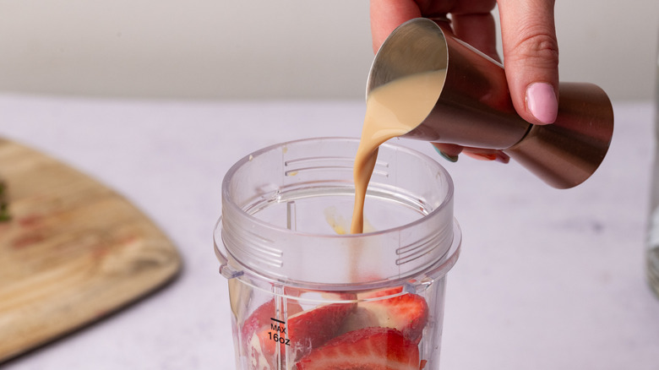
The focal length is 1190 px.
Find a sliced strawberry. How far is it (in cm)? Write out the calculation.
Pixel: (400, 314)
Endpoints: (359, 303), (427, 321)
Apparent size = √((427 - 359)² + (321 - 303)²) = 70 px
True size ≈ 2.9 cm
Distance = focal length · true size / apparent size = 1190 · 2.9 / 70 = 49.3 cm
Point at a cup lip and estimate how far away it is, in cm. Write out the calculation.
Pixel: (316, 286)
Endpoints: (221, 273), (451, 268)
Apparent size = √((451 - 221)² + (273 - 268)²) = 230 px
True size ≈ 9.6 cm
Distance = focal length · true size / apparent size = 1190 · 9.6 / 230 = 49.7 cm
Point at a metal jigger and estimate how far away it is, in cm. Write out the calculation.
Pixel: (493, 107)
Endpoints: (380, 50), (603, 158)
Apparent size = √((603 - 380)² + (158 - 50)²) = 248 px
True size ≈ 10.6 cm
Distance = focal length · true size / apparent size = 1190 · 10.6 / 248 = 50.9 cm
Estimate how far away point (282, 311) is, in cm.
49.8
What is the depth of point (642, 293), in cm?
68.3
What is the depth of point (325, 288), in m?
0.477
